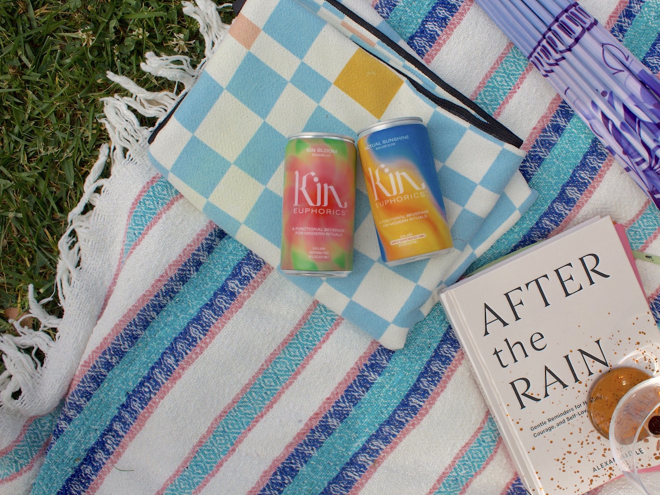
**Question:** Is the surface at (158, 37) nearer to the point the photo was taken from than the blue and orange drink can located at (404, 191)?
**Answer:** no

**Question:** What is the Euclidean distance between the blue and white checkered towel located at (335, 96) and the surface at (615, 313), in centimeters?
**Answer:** 30.6

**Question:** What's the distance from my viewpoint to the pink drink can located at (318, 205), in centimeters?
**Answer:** 48.8

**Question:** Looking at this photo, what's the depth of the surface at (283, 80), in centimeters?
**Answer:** 54.1

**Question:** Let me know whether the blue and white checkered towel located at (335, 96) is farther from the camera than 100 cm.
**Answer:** no

